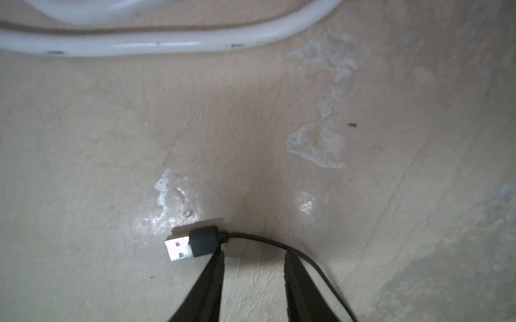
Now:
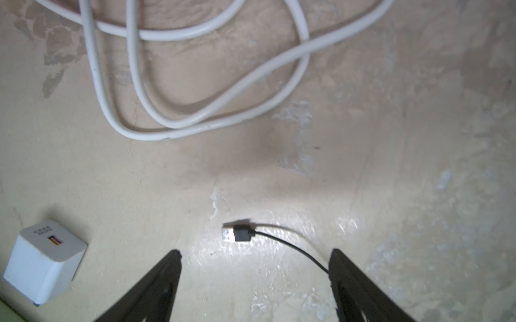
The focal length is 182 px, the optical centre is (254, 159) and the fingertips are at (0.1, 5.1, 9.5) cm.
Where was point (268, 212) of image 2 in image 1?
[255, 219]
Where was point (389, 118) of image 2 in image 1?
[467, 95]
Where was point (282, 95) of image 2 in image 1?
[316, 11]
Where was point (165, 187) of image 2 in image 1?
[59, 157]
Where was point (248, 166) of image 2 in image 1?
[232, 140]
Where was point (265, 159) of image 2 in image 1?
[264, 131]
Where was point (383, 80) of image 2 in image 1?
[478, 27]
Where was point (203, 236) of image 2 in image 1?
[136, 249]
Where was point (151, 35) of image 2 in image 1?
out of view
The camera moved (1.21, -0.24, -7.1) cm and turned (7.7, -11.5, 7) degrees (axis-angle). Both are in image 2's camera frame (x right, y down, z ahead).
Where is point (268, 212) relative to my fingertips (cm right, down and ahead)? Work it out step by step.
Same point in image 1: (255, 219)
Lens distortion: small
Without the rotation = (255, 219) rotated by (-7.7, 11.5, -7) degrees = (303, 247)
Shift in x = 303 - 268 = 35 px
Pixels from centre = 303 - 254 = 49 px
Depth = (focal length * move right - pixels from centre * move ahead) / shift = (182 * 1.21 - 49 * (-7.1)) / 35 = (220.22 - (-347.9)) / 35 = 568.12 / 35 = 16.2 cm
Right of the camera: about 1.2 cm
Down from the camera: about 4.4 cm
From the fingertips = (right, down, depth) - fingertips = (1.2, 4.4, 16.2) - (0.1, 5.1, 9.5) = (1.1, -0.7, 6.7) cm
If I closed now, would that point be between the fingertips? no
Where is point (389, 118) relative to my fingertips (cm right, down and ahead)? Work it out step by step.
Same point in image 1: (467, 95)
Lens distortion: small
Without the rotation = (467, 95) rotated by (-7.7, 11.5, -7) degrees = (552, 72)
Shift in x = 552 - 389 = 163 px
Pixels from centre = 552 - 254 = 298 px
Depth = (focal length * move right - pixels from centre * move ahead) / shift = (182 * 1.21 - 298 * (-7.1)) / 163 = (220.22 - (-2115.8)) / 163 = 2336.02 / 163 = 14.3 cm
Right of the camera = (x - centre x) * depth / focal length = (389 - 254) * 14.3 / 182 = 10.6 cm
Down from the camera = (y - centre y) * depth / focal length = (118 - 159) * 14.3 / 182 = -3.2 cm
From the fingertips = (right, down, depth) - fingertips = (10.6, -3.2, 14.3) - (0.1, 5.1, 9.5) = (10.5, -8.3, 4.8) cm
If I closed now, would that point be between the fingertips? no
